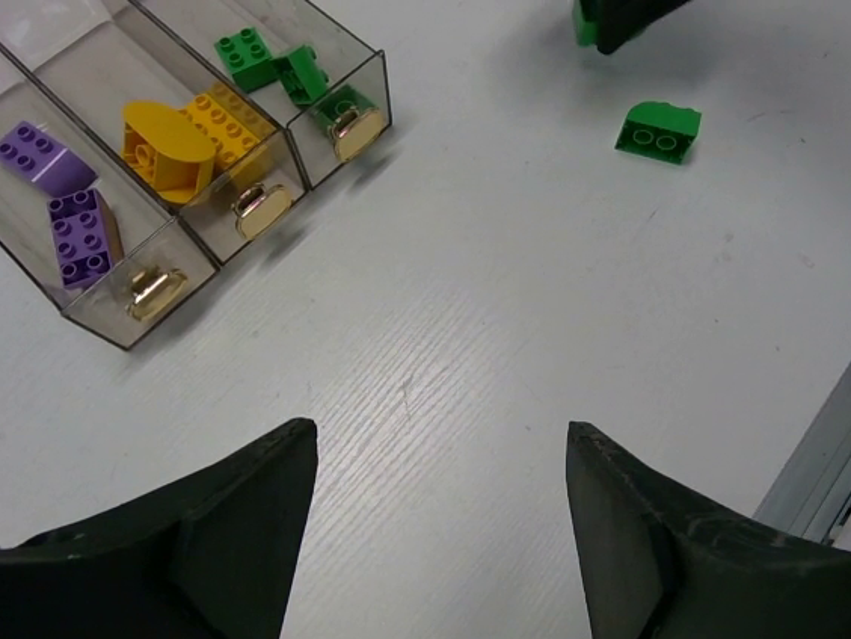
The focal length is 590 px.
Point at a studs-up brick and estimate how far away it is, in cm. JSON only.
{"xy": [301, 76], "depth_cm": 38.3}
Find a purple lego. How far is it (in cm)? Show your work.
Pixel: (29, 151)
Opposite edges: (32, 181), (57, 142)
Size in pixels = sqrt((57 - 32)^2 + (181 - 142)^2) = 46 px
True size: about 3.1 cm
Depth = focal length * true size / size in pixels = 590 * 3.1 / 46 = 39.8 cm
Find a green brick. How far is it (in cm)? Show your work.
Pixel: (245, 53)
Opposite edges: (235, 34), (261, 87)
Size in pixels = sqrt((261 - 235)^2 + (87 - 34)^2) = 59 px
True size: about 3.9 cm
Depth = focal length * true size / size in pixels = 590 * 3.9 / 59 = 39.0 cm
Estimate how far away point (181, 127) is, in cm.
36.5
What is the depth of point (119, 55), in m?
0.435
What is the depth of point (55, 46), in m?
0.435
